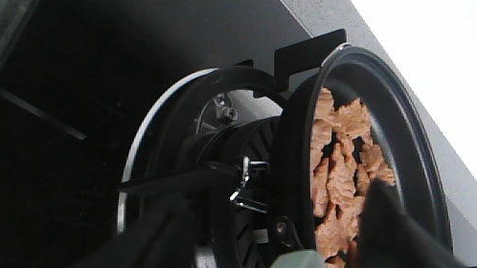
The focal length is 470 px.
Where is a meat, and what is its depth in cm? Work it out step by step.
Location: (320, 198)
Opposite edges: (319, 216), (320, 163)
Apparent size = √((320 − 319)² + (216 − 163)²) = 53 px
Physical size ≈ 2.4 cm
Depth = focal length × physical size ÷ apparent size = 470 × 2.4 ÷ 53 = 21.3 cm
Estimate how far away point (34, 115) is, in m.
0.179
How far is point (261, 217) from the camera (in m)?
0.217
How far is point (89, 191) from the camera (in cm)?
19.1
